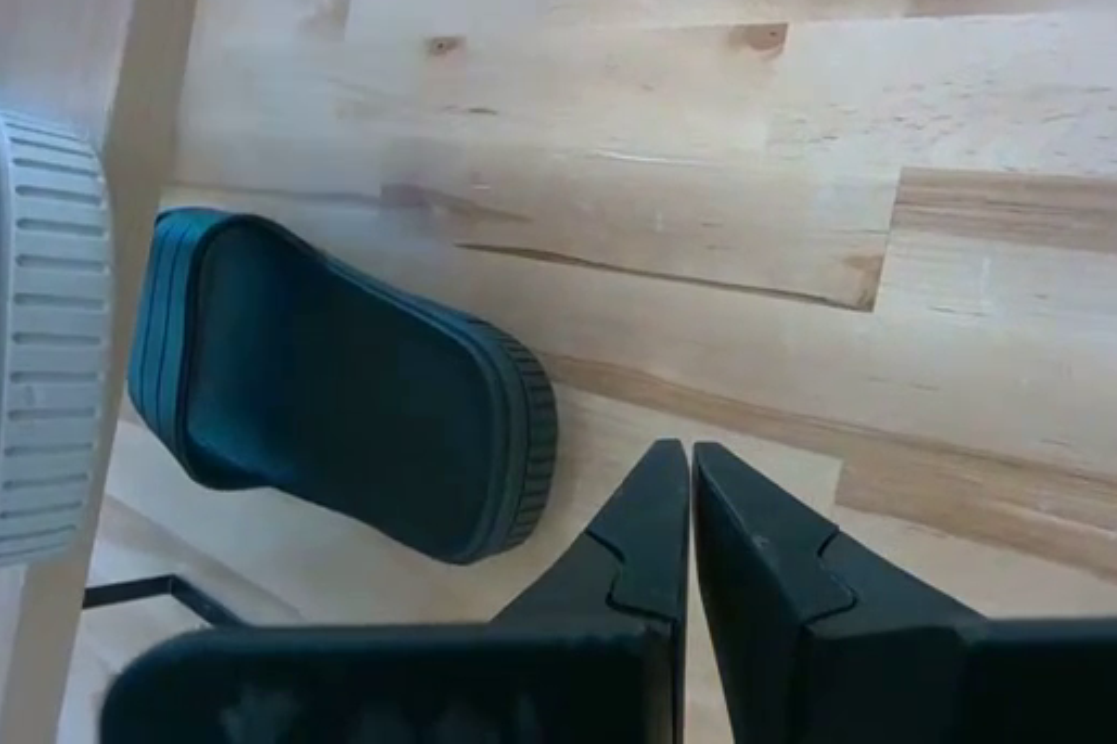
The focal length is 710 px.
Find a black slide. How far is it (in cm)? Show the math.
Location: (324, 389)
Endpoints: (308, 500), (377, 282)
Apparent size = √((377 − 308)² + (500 − 282)²) = 229 px
Actual size ≈ 9.1 cm
Depth = focal length × actual size / apparent size = 710 × 9.1 / 229 = 28.2 cm
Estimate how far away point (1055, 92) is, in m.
0.188
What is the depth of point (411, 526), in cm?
24.8
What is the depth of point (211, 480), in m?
0.284
